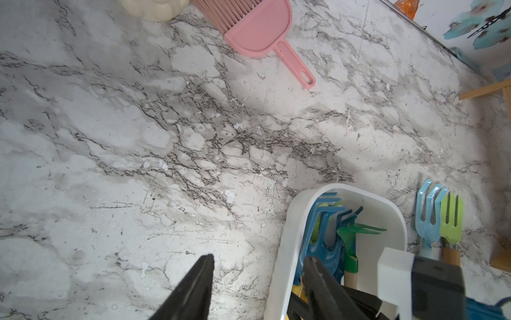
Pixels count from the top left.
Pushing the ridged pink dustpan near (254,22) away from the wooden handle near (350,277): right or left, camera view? left
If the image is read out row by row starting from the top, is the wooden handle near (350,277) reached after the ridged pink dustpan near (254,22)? yes
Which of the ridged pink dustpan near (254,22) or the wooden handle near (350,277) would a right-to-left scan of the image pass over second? the ridged pink dustpan
